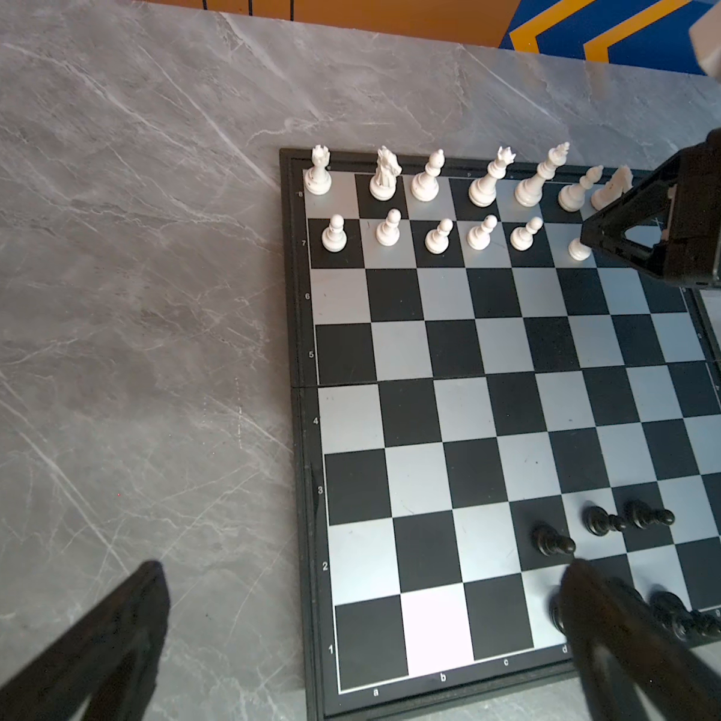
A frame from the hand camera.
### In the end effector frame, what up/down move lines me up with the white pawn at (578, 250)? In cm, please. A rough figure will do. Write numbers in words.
two centimetres up

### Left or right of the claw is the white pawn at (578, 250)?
right

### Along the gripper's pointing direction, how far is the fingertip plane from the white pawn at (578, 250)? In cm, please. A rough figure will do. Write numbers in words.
twenty-three centimetres

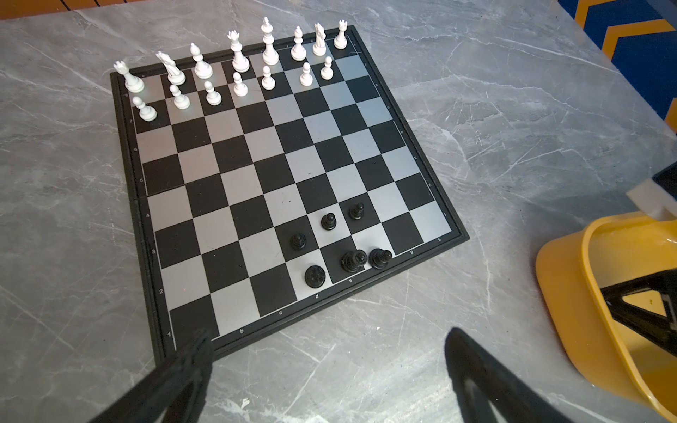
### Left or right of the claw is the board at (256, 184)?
left

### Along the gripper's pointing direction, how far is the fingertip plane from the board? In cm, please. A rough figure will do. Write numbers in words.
eighteen centimetres

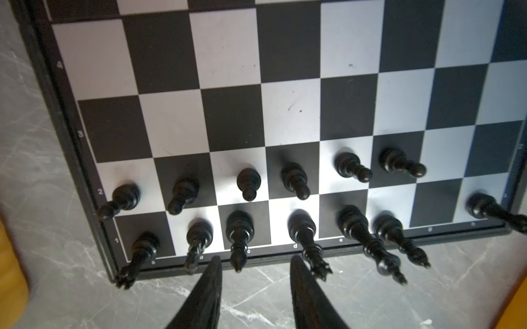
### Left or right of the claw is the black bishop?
left

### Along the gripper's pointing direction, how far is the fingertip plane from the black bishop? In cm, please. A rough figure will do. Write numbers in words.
three centimetres

